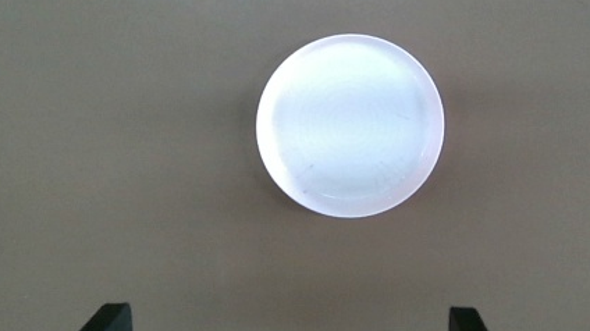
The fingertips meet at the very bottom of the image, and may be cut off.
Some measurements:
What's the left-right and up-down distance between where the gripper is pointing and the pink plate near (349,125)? 1.3 in right, then 0.5 in up.
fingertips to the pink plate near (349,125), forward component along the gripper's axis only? 15.2 in.
